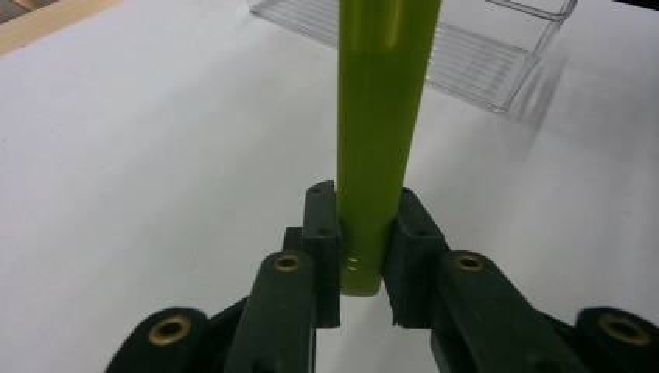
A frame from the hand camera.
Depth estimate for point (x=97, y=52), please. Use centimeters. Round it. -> 28 cm.
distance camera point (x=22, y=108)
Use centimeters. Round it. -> 24 cm.
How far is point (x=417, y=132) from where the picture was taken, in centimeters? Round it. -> 24 cm.
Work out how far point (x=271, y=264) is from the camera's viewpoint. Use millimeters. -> 71 mm.
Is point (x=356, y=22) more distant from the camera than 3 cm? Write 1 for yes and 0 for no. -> 1
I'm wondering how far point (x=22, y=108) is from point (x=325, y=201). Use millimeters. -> 270 mm.
